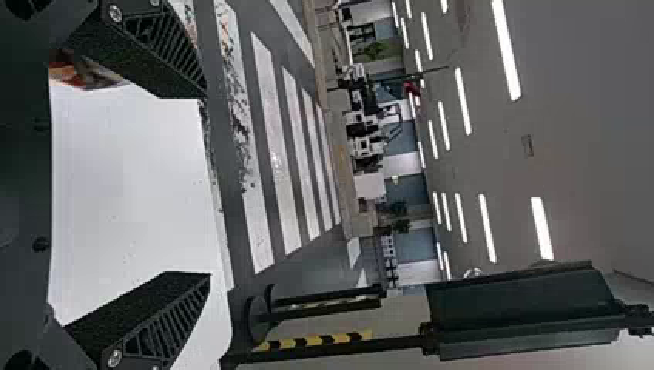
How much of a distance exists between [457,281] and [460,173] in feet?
22.13

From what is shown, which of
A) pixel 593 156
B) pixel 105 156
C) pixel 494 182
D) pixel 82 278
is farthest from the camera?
pixel 494 182

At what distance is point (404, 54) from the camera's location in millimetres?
13245

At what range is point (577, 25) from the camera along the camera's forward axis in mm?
2582

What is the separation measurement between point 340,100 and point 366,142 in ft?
8.45

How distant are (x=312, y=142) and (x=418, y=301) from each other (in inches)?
121.52

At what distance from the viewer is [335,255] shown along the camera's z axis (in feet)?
17.71

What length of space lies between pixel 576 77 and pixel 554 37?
18.55 inches

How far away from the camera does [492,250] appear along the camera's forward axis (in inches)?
235.20

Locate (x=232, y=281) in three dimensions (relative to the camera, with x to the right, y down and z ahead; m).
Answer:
(-0.644, 0.631, 2.153)

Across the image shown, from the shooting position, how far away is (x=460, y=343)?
1.35m

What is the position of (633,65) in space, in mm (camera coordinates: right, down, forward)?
(1901, -747, 2103)

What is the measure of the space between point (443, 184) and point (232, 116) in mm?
8738

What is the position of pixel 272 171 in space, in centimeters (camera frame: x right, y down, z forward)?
(-57.6, -11.2, 322.3)

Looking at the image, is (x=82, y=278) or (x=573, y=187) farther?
(x=573, y=187)

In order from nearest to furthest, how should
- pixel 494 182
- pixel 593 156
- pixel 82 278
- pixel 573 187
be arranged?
pixel 82 278 < pixel 593 156 < pixel 573 187 < pixel 494 182

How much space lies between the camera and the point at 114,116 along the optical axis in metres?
0.46

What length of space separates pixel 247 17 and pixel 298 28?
8.536 feet

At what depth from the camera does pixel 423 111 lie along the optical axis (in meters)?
11.62

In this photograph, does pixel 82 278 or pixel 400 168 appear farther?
pixel 400 168

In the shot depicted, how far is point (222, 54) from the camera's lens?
8.498 feet

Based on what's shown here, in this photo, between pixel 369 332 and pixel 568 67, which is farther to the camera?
pixel 568 67

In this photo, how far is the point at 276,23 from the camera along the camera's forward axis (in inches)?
171.32
